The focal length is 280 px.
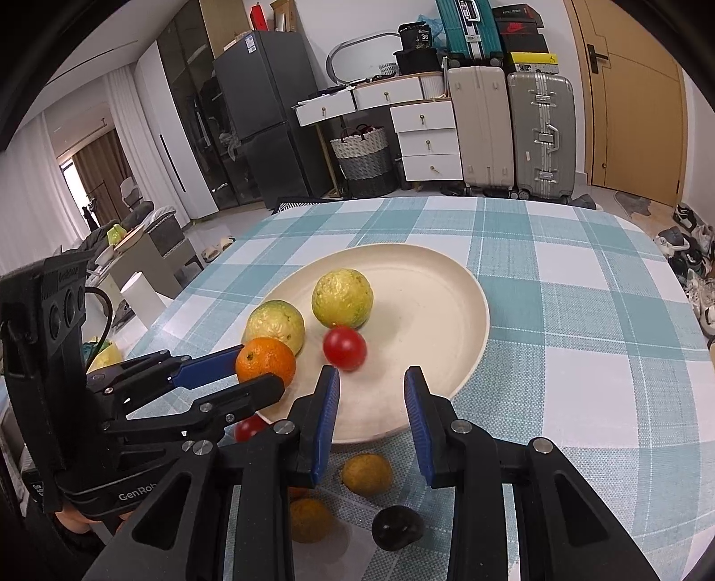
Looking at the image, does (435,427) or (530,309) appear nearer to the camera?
(435,427)

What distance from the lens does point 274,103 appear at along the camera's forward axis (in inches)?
55.28

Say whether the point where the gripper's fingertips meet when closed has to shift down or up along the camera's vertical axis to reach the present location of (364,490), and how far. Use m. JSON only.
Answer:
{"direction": "down", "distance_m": 0.059}

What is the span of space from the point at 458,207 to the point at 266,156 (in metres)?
1.96

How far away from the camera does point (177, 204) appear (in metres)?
2.64

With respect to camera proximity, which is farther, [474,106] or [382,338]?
[474,106]

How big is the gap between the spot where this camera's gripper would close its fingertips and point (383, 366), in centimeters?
6.8

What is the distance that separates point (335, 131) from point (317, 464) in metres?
2.12

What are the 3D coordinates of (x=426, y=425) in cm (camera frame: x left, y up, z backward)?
(-1.7, -3.7, -7.9)

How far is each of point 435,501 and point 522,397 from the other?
8.6 cm

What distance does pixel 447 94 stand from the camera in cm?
113.4

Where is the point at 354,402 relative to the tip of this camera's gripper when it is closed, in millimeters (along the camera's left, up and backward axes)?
(12, -28, -50)

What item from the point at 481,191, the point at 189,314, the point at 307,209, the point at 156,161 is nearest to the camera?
the point at 189,314

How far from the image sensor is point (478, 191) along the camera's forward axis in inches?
56.58

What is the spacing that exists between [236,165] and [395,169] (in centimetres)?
155.7

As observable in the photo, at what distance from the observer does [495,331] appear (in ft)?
0.65

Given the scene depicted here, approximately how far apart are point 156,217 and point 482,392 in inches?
72.60

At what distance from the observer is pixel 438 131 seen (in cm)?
129.6

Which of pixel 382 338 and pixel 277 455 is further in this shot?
pixel 382 338

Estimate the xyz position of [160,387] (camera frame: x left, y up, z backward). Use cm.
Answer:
(12.2, -4.6, -11.9)

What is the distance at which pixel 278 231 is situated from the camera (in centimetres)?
45.5

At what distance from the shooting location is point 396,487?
0.13 m

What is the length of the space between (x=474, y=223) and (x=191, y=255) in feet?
5.69

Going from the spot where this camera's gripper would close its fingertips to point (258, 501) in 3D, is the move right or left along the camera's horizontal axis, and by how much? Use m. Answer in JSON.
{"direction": "left", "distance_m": 0.027}

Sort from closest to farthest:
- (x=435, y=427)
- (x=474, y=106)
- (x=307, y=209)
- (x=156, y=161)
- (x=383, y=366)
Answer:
(x=435, y=427) → (x=383, y=366) → (x=307, y=209) → (x=474, y=106) → (x=156, y=161)

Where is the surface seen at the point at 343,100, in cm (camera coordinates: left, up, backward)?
(16.8, 126.9, -131.1)

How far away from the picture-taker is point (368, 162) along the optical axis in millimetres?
1606
